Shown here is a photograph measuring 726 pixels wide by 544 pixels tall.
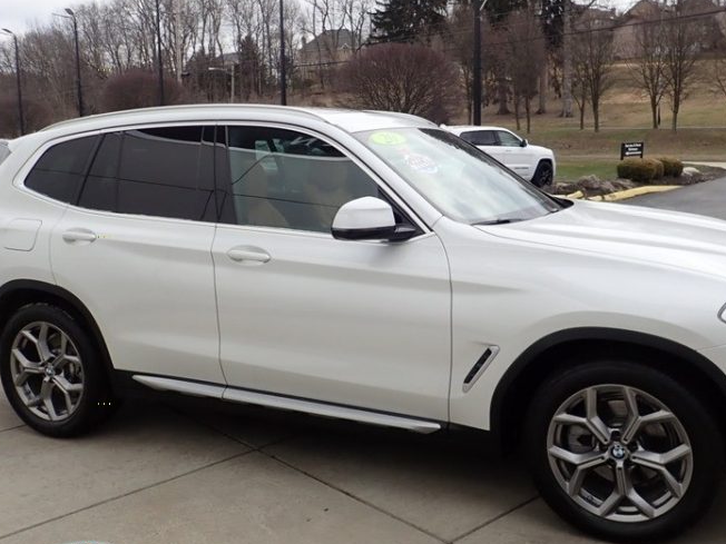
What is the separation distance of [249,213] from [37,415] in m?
1.81

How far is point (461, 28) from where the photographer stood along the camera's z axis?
56.4 meters

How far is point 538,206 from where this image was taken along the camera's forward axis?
13.6 ft

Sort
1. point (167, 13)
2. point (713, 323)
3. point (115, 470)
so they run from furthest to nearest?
point (167, 13)
point (115, 470)
point (713, 323)

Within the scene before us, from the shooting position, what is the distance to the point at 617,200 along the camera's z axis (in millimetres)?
16796

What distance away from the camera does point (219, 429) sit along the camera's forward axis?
15.3 feet

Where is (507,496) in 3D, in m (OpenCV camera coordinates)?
(0.67, 1.04, 3.72)

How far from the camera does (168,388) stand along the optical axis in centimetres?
418

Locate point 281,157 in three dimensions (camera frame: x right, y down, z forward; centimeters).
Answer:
(-40, -56, 394)

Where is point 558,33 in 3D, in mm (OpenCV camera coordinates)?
(15145, -18477, 60852)

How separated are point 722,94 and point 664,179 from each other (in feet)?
135

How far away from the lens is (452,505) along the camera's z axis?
3642 mm

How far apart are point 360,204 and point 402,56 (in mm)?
32347

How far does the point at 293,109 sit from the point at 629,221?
1767 mm

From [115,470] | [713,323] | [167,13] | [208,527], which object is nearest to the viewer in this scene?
[713,323]

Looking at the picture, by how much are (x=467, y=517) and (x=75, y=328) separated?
2306 mm

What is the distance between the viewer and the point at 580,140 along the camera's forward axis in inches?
1797

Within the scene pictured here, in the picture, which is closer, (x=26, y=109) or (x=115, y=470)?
(x=115, y=470)

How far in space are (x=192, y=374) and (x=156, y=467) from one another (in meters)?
0.52

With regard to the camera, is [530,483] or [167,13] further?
[167,13]

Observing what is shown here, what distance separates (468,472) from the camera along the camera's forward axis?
13.0 feet

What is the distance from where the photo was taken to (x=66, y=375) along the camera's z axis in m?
4.53

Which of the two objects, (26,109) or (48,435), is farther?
(26,109)
